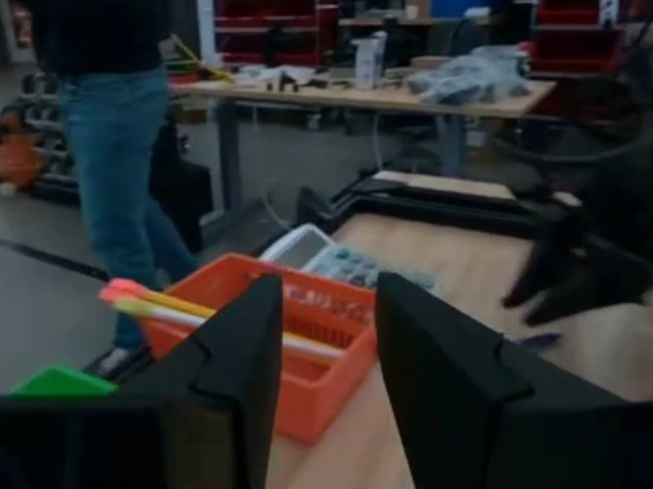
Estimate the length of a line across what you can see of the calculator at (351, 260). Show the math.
Real size ≈ 14.6 cm
Endpoints: (278, 240), (434, 283)
Size in the image = sqrt((434 - 278)^2 + (283 - 240)^2) = 162 px
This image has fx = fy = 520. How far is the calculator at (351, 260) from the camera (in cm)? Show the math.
Depth = focal length * real size / size in the image = 520 * 14.6 / 162 = 46.9 cm
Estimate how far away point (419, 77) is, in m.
1.85
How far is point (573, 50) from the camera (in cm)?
316.7
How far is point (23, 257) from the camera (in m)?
2.51
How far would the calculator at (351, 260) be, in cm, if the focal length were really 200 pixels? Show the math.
Depth = focal length * real size / size in the image = 200 * 14.6 / 162 = 18.0 cm
